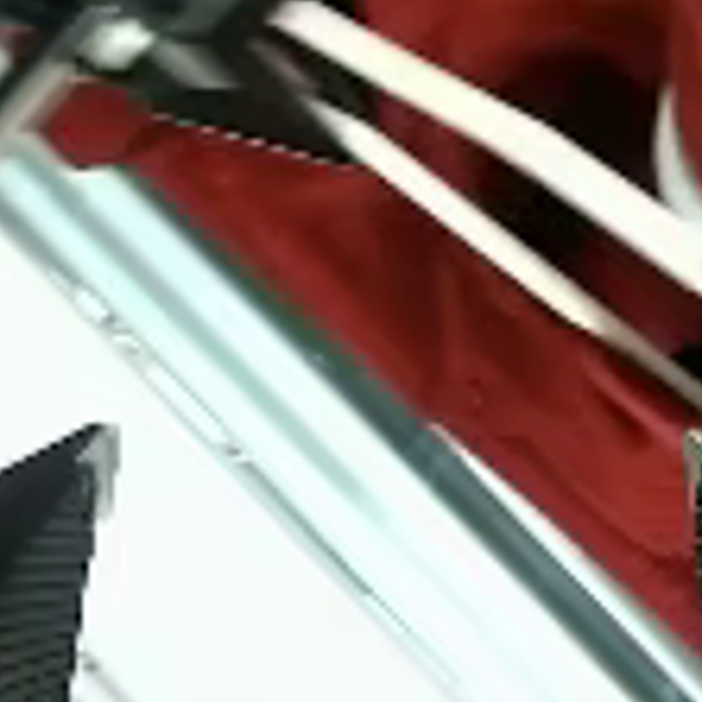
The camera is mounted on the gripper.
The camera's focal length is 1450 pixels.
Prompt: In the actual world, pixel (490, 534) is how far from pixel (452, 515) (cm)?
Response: 1.3 centimeters

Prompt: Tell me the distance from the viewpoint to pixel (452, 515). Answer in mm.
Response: 451 millimeters

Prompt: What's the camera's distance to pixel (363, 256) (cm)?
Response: 43.2 centimeters

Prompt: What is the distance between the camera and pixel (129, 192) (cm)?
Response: 46.7 centimeters

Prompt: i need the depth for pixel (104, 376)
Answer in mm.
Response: 476 millimeters

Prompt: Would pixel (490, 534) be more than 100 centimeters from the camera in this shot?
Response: no

